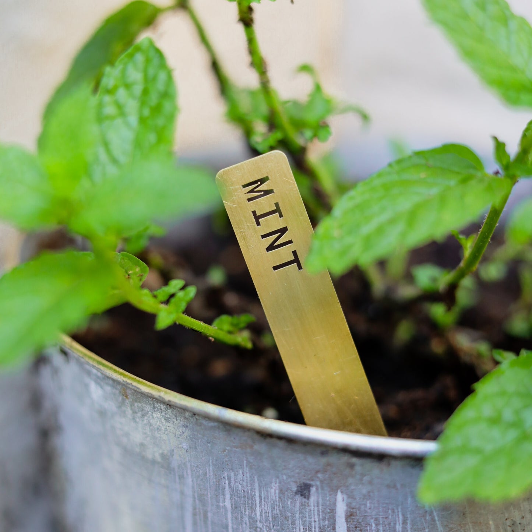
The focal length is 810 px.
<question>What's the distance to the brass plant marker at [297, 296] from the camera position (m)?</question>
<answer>Around 0.186 m.</answer>
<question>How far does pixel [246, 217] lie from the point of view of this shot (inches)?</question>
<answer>Approximately 7.2 in.</answer>
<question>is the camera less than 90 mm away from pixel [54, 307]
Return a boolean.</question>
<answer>false</answer>
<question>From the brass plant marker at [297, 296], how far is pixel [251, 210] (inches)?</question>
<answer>Around 0.9 in, point to point.</answer>
